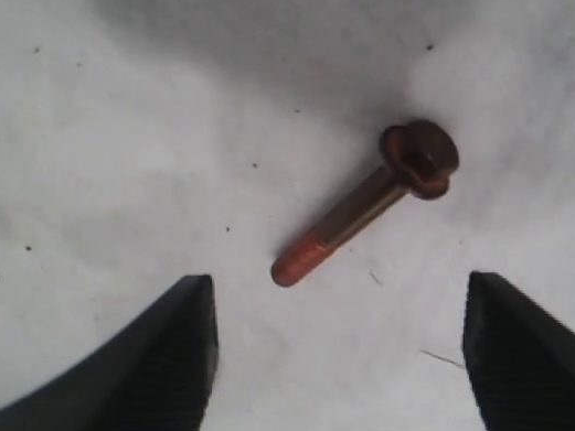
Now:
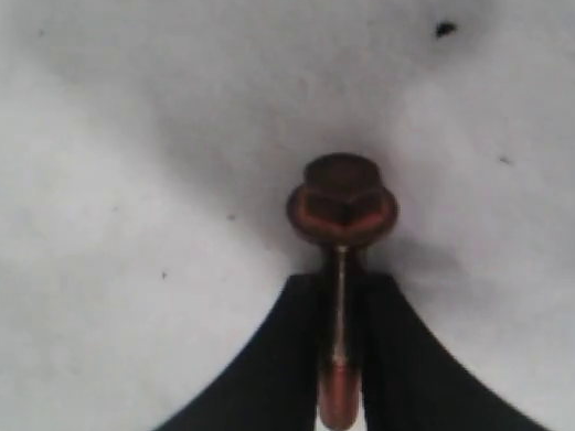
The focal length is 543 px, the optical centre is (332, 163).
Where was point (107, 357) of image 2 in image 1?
hidden
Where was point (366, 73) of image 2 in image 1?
[310, 14]
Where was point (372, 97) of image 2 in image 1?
[320, 30]
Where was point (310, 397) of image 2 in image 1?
on the gripper
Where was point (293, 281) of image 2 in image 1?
on the gripper
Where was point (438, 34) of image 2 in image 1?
out of view
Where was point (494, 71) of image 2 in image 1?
out of view
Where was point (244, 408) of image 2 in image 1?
on the gripper
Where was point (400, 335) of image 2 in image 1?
on the gripper
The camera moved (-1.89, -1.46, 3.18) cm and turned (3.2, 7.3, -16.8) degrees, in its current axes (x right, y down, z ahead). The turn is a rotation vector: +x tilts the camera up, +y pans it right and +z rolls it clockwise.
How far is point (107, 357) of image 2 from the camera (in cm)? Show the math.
In image 1: hidden, so can't triangulate
Depth by eye ≈ 15.2 cm
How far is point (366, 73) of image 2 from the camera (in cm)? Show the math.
In image 1: (310, 14)
Lens distortion: small
Without the rotation = (310, 14) rotated by (-3.2, -7.3, 16.8) degrees = (281, 35)
Shift in x = 281 − 366 = -85 px
Pixels from centre = 281 − 332 = -51 px
Depth = (focal length × move right − pixels from centre × move ahead) / shift = (543 × (-1.89) − (-51) × 3.18) / (-85) = (-1026.27 − (-162.18)) / (-85) = -864.09 / (-85) = 10.2 cm
